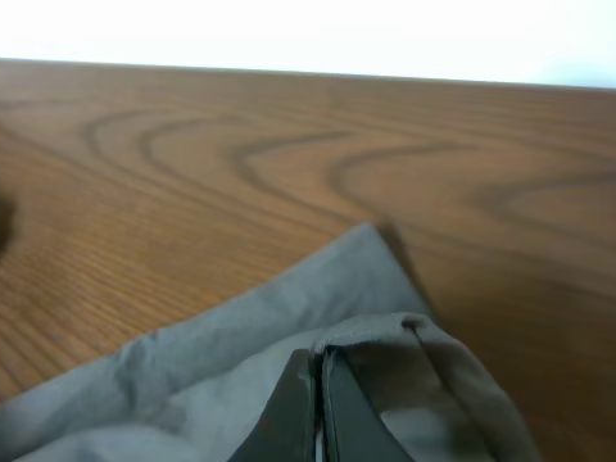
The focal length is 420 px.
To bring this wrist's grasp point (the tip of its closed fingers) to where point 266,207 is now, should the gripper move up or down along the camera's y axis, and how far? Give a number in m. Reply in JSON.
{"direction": "up", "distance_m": 0.052}

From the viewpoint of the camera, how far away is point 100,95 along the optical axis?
46.0cm

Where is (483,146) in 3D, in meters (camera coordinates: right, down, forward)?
(0.117, -0.056, 0.275)

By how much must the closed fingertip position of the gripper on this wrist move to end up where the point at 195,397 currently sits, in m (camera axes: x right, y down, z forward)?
(-0.067, 0.063, 0.149)

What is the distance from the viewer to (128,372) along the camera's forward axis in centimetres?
26.2

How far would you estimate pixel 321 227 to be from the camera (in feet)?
0.923

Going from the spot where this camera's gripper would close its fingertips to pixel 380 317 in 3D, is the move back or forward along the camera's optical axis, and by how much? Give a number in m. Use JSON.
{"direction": "forward", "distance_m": 0.138}

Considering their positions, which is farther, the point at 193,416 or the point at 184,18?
the point at 184,18

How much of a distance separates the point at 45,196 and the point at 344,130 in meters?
0.288

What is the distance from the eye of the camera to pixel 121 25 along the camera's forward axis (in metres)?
0.424

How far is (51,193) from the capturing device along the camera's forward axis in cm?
39.4

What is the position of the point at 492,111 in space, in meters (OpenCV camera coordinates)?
(0.129, -0.084, 0.288)

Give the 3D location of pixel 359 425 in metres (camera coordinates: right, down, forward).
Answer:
(0.008, 0.028, 0.061)

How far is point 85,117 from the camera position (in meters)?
0.446

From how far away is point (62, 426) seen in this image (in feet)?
0.843

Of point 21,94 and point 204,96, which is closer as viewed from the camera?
point 204,96

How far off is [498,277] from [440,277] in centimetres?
3.1

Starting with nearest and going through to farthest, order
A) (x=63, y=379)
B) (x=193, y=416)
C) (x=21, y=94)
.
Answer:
(x=193, y=416) → (x=63, y=379) → (x=21, y=94)

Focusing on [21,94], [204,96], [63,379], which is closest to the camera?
[63,379]

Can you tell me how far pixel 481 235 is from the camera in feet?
0.799

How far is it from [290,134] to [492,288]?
0.634ft

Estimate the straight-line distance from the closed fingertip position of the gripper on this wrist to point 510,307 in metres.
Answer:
0.163

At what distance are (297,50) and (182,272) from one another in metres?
0.208

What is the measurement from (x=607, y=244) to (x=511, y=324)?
69mm

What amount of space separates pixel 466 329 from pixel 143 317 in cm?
20.9

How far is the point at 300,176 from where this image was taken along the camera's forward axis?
31.0 centimetres

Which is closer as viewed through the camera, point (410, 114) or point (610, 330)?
point (610, 330)
